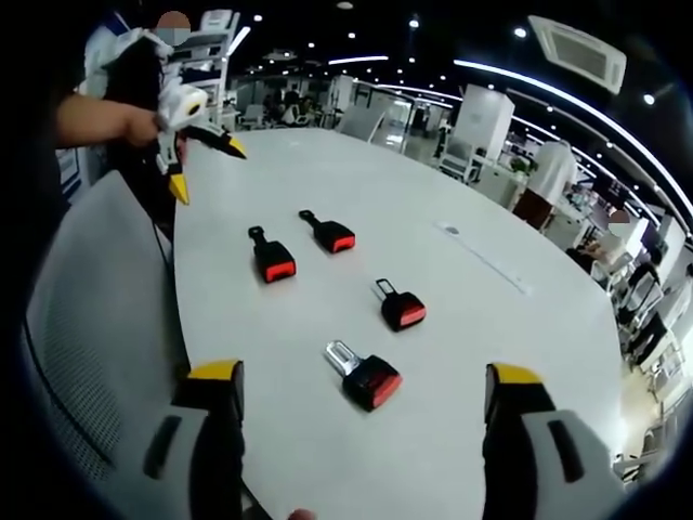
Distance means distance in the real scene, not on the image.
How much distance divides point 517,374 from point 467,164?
307.3cm

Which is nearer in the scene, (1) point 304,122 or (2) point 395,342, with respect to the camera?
(2) point 395,342

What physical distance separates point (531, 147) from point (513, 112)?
108.5 centimetres

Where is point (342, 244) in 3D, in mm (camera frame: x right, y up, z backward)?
(-19, 35, -391)

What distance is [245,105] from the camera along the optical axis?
4.323 metres

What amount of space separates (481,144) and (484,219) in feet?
14.907

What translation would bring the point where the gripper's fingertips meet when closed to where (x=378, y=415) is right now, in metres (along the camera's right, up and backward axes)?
(0.021, -0.095, -0.075)

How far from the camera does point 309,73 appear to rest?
451.8cm

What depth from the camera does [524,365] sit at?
263 mm

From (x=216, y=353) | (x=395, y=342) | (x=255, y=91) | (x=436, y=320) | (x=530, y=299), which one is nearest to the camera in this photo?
(x=216, y=353)

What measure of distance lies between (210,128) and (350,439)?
460 millimetres

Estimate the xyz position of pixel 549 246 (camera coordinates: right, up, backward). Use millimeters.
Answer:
(805, 75, -686)

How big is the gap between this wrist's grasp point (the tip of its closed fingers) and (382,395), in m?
0.105

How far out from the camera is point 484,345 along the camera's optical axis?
0.289 m

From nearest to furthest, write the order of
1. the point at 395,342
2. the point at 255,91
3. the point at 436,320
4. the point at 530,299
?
the point at 395,342
the point at 436,320
the point at 530,299
the point at 255,91

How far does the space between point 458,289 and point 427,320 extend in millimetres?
110

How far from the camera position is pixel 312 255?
381mm

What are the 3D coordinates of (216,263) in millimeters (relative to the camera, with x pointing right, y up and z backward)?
(-223, 1, -323)

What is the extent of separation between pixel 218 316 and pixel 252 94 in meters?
6.407

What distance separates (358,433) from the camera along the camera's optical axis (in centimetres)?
18.2

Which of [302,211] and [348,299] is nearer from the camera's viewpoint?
[348,299]

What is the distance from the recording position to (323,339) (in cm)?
26.4

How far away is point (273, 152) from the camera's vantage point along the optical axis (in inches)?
34.94

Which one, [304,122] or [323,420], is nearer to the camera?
[323,420]

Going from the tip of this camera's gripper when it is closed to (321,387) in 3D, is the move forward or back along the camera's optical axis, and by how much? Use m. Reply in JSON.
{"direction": "forward", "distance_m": 0.091}

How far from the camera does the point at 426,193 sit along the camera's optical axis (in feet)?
2.466

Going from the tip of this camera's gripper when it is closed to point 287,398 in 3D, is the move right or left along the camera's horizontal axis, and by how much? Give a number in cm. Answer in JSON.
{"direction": "left", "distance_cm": 7.2}
